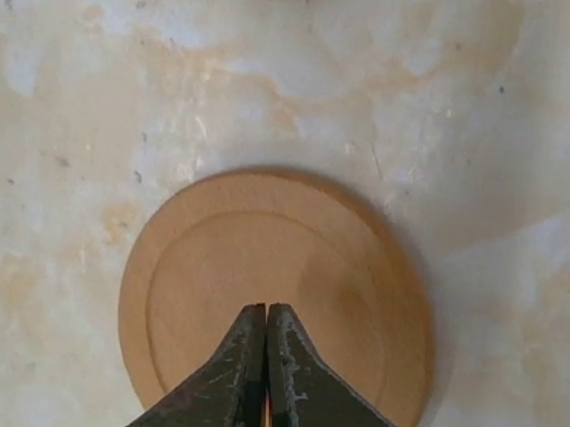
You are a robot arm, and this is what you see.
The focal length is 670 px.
Quick sanity check: pixel (503, 415) more than 200 millimeters out from the camera? Answer: No
Which is the closer of the two, pixel (40, 352) or pixel (337, 82)? Answer: pixel (337, 82)
Can you tell how far pixel (552, 168) is from the camera, in millimetres? Leave out the unit. Answer: 148
does pixel (271, 278) exceed 90 millimeters in distance from the camera Answer: Yes
How far is pixel (561, 355) from where the picture was taken, in millimetres? Leave out the unit. Answer: 153
Quick sanity check: pixel (321, 349) more than 100 millimeters out from the camera? Answer: Yes
